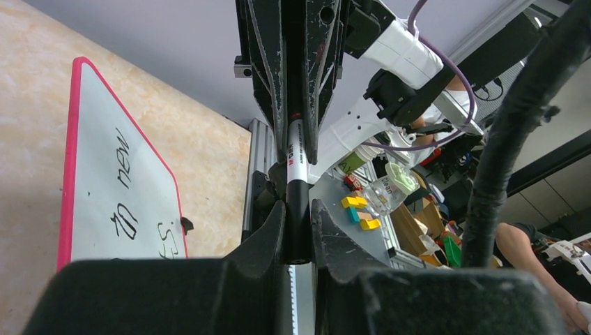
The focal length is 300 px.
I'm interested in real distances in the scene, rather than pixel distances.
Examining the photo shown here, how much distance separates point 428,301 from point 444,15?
0.856m

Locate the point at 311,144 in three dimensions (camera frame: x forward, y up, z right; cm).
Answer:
(16.7, 1.3, 0.6)

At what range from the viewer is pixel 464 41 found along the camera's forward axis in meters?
0.768

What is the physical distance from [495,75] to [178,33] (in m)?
0.896

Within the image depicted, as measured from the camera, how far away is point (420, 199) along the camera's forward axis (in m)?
3.317

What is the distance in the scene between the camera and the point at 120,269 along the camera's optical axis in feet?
0.118

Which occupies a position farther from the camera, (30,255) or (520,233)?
(520,233)

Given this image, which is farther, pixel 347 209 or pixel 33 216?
pixel 347 209

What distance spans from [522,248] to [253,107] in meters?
0.912

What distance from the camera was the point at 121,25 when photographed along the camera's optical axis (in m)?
0.685

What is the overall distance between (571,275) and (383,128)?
80.2 cm

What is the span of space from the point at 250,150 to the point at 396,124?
41.1cm

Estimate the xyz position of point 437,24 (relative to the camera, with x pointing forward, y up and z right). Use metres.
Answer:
(0.737, 0.352, 0.338)

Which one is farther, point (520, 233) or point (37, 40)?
point (520, 233)

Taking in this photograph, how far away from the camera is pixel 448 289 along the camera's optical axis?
0.035m

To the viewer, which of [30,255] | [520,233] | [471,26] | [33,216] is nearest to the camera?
[30,255]

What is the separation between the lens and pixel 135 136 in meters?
0.399

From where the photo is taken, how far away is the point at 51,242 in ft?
1.275

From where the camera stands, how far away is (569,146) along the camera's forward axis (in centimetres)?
381.4

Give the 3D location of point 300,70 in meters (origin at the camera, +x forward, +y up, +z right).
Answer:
(0.168, 0.054, 0.000)

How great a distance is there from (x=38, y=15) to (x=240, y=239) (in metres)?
0.603

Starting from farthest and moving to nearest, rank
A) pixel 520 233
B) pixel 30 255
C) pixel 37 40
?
1. pixel 520 233
2. pixel 37 40
3. pixel 30 255

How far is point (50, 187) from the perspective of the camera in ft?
1.398
